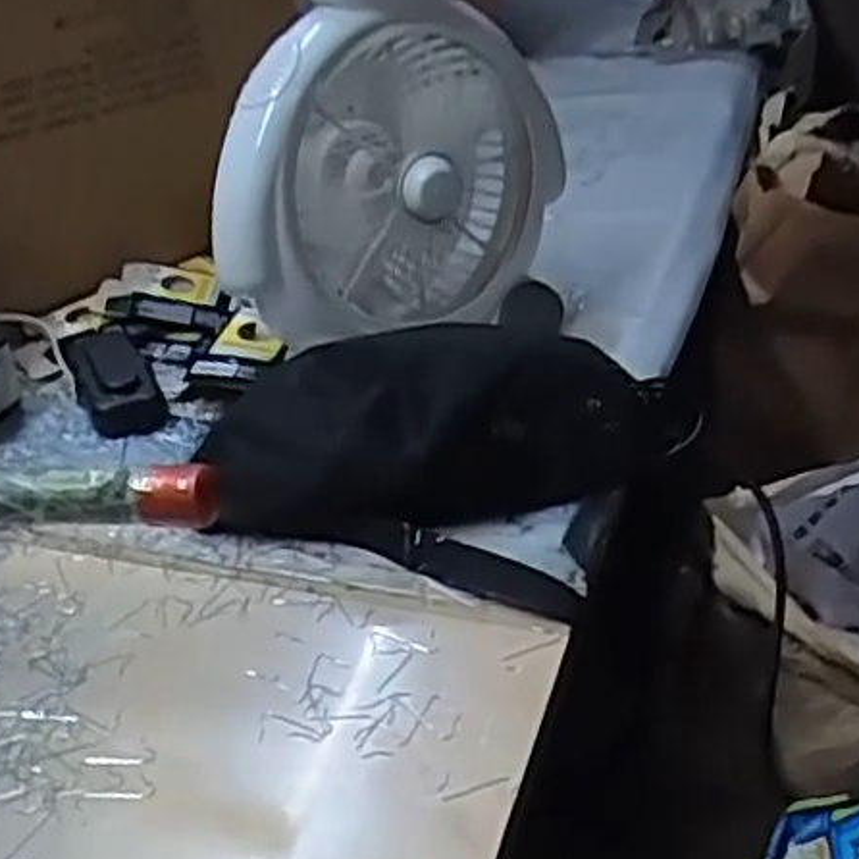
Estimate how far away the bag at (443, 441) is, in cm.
63.9
